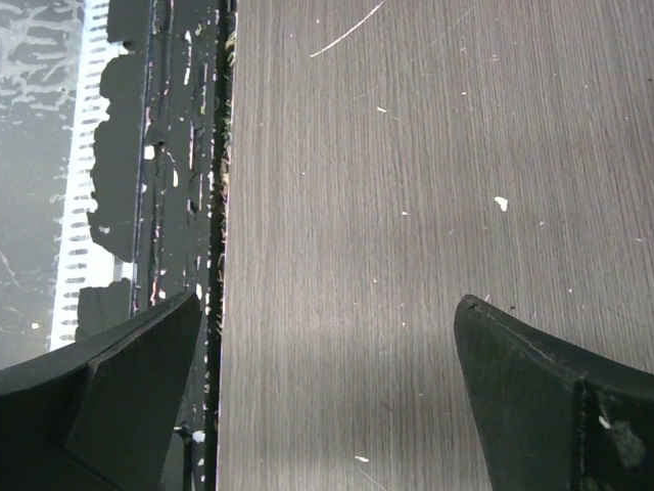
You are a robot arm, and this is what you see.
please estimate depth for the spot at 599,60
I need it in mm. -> It's about 291 mm away.
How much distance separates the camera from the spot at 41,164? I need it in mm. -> I'd say 365 mm.
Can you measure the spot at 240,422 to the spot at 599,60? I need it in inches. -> Best guess: 13.3 in.
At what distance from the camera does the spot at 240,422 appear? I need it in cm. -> Around 29.0 cm.
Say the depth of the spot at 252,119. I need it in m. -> It's roughly 0.337 m from the lens.
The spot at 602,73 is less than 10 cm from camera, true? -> No
